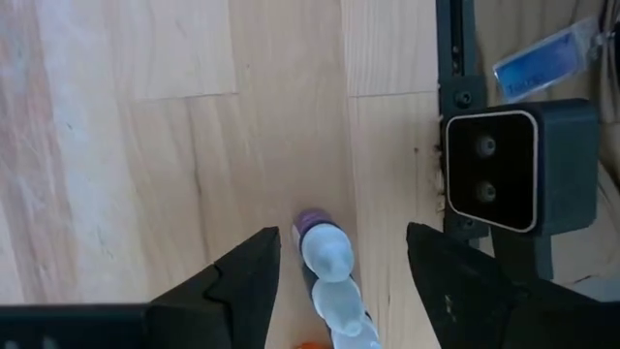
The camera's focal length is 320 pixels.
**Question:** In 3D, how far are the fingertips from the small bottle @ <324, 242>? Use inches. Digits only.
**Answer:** 0.3

